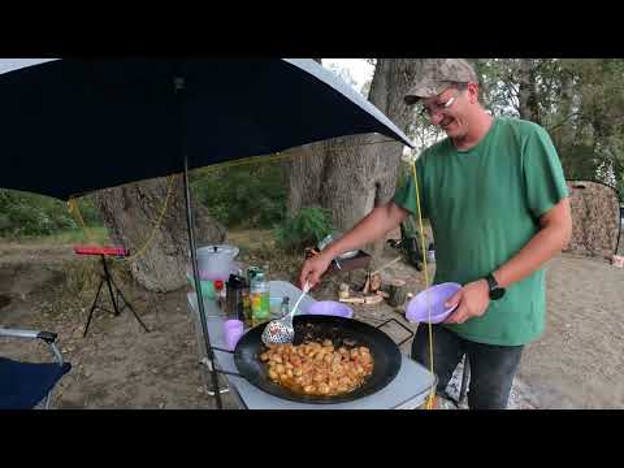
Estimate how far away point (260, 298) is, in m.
2.057
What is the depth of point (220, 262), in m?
2.609
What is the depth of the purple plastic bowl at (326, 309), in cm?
206.1
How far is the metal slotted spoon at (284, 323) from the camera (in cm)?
168.8
